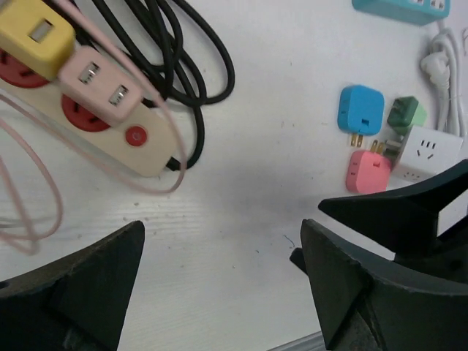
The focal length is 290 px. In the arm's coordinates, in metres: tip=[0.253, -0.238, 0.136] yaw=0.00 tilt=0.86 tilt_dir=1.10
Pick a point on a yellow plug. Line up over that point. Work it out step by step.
Yellow plug: at (29, 33)
Going straight down, the gripper lands at: (165, 192)
Gap right in the image ≈ -0.084 m
Gap up in the image ≈ 0.094 m
Image right, in the arm's axes = (cos(yaw), sin(yaw)) = (cos(0.00), sin(0.00)) = (1.000, 0.000)
Image up, in the arm's axes = (-sin(yaw), cos(yaw)) = (0.000, 1.000)
Move = gap right · image right + gap up · image up = -0.084 · (1.000, 0.000) + 0.094 · (0.000, 1.000) = (-0.084, 0.094) m
Target = tip + move = (0.253, -0.238) + (-0.084, 0.094) = (0.169, -0.144) m
Distance to move = √((-0.084)² + 0.094²) = 0.126 m
Already lined up (within 0.02 m)? 0.126 ≥ 0.02, so no
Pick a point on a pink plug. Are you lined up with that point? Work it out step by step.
Pink plug: at (99, 85)
Going straight down, the gripper lands at: (165, 192)
Gap right in the image ≈ -0.054 m
Gap up in the image ≈ 0.073 m
Image right, in the arm's axes = (cos(yaw), sin(yaw)) = (cos(0.00), sin(0.00)) = (1.000, 0.000)
Image up, in the arm's axes = (-sin(yaw), cos(yaw)) = (0.000, 1.000)
Move = gap right · image right + gap up · image up = -0.054 · (1.000, 0.000) + 0.073 · (0.000, 1.000) = (-0.054, 0.073) m
Target = tip + move = (0.253, -0.238) + (-0.054, 0.073) = (0.199, -0.165) m
Distance to move = √((-0.054)² + 0.073²) = 0.091 m
Lined up (within 0.02 m)? 0.091 ≥ 0.02, so no
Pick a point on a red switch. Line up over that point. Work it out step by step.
Red switch: at (135, 135)
Going straight down, the gripper lands at: (165, 192)
Gap right in the image ≈ -0.029 m
Gap up in the image ≈ 0.048 m
Image right, in the arm's axes = (cos(yaw), sin(yaw)) = (cos(0.00), sin(0.00)) = (1.000, 0.000)
Image up, in the arm's axes = (-sin(yaw), cos(yaw)) = (0.000, 1.000)
Move = gap right · image right + gap up · image up = -0.029 · (1.000, 0.000) + 0.048 · (0.000, 1.000) = (-0.029, 0.048) m
Target = tip + move = (0.253, -0.238) + (-0.029, 0.048) = (0.224, -0.190) m
Distance to move = √((-0.029)² + 0.048²) = 0.056 m
Already lined up (within 0.02 m)? 0.056 ≥ 0.02, so no
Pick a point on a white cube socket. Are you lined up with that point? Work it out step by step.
White cube socket: at (431, 150)
Going straight down, the gripper lands at: (165, 192)
Gap right in the image ≈ 0.315 m
Gap up in the image ≈ 0.040 m
Image right, in the arm's axes = (cos(yaw), sin(yaw)) = (cos(0.00), sin(0.00)) = (1.000, 0.000)
Image up, in the arm's axes = (-sin(yaw), cos(yaw)) = (0.000, 1.000)
Move = gap right · image right + gap up · image up = 0.315 · (1.000, 0.000) + 0.040 · (0.000, 1.000) = (0.315, 0.040) m
Target = tip + move = (0.253, -0.238) + (0.315, 0.040) = (0.568, -0.198) m
Distance to move = √(0.315² + 0.040²) = 0.318 m
Lined up (within 0.02 m)? 0.318 ≥ 0.02, so no
